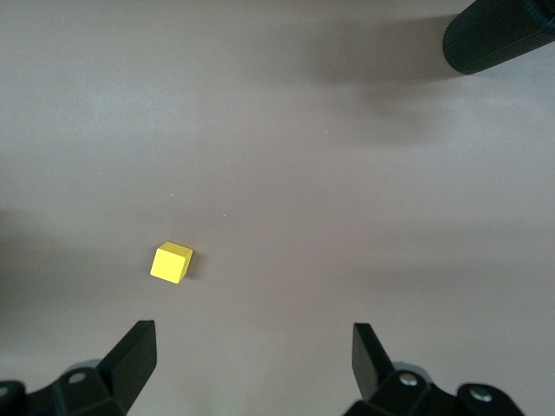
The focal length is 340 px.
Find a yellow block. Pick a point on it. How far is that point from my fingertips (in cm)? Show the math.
Where the fingertips would meet: pixel (257, 331), depth ≈ 16.4 cm
Yellow block: pixel (171, 263), depth ≈ 55.4 cm
Forward = object depth − fingertip depth = 55.4 − 16.4 = 39.0 cm
Right of the fingertips ≈ -16.8 cm
Down from the fingertips ≈ 2.9 cm
Total distance = √(forward² + right² + down²) = √(39.0² + (-16.8)² + 2.9²) = 42.6 cm
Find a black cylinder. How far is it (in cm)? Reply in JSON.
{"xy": [499, 35], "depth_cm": 40.7}
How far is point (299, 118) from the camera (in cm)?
56.0
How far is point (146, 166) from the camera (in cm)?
57.7
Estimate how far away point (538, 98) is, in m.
0.550
